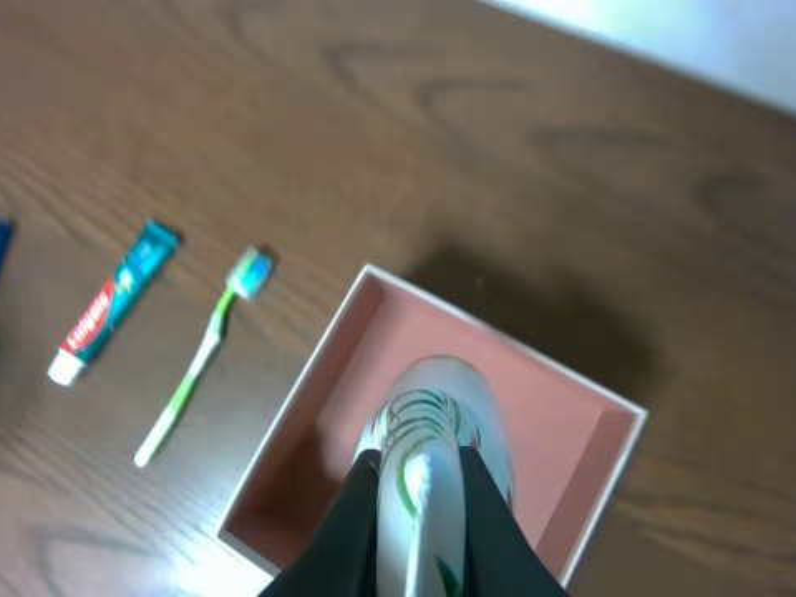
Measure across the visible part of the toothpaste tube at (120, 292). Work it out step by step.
Actual span ~ 15.0 cm
Opposite edges: (56, 382), (166, 228)
Span in pixels = sqrt((166 - 56)**2 + (382 - 228)**2) = 189 px
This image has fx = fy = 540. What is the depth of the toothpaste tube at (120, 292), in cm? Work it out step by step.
Distance from the camera = focal length * actual span / span in pixels = 540 * 15.0 / 189 = 42.9 cm
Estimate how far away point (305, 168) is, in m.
0.452
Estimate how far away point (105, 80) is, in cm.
48.6
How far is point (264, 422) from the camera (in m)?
0.418
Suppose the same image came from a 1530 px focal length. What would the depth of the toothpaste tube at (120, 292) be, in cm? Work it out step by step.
Distance from the camera = focal length * actual span / span in pixels = 1530 * 15.0 / 189 = 121.4 cm
